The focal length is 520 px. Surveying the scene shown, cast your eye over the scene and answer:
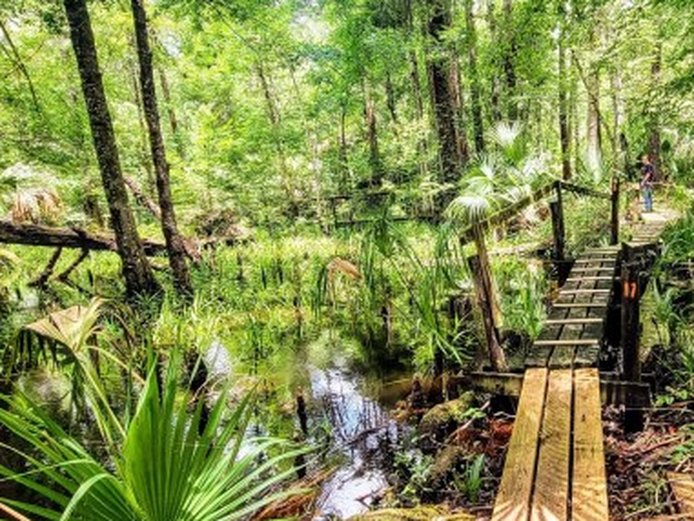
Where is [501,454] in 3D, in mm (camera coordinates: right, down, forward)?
(1189, 1476, 3709)

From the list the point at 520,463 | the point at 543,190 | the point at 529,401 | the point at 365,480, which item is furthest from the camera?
the point at 543,190

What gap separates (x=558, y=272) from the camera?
276 inches

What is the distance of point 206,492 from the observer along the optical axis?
95.3 inches

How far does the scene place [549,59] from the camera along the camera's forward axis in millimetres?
11087

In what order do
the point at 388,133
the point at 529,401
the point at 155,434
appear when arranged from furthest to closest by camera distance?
the point at 388,133 > the point at 529,401 > the point at 155,434

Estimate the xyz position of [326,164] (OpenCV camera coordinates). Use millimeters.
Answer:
(-456, -3674, 21178)

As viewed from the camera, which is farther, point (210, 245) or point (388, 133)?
point (388, 133)

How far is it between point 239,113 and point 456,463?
18.7 metres

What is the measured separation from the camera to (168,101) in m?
23.2

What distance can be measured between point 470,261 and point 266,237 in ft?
32.7

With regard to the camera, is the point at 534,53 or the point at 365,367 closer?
the point at 365,367

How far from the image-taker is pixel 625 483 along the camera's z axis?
9.44 ft

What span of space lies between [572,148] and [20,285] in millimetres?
13323

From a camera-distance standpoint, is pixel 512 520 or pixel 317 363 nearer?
pixel 512 520

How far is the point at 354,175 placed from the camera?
63.3 ft

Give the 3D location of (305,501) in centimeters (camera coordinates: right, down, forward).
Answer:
(-24, 172, 378)

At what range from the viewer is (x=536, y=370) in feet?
12.2

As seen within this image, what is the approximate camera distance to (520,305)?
5801 millimetres

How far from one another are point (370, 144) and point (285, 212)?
4.34 metres

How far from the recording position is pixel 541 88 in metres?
12.0

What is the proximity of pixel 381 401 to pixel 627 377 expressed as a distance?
8.31ft

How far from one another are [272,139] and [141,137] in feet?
11.7
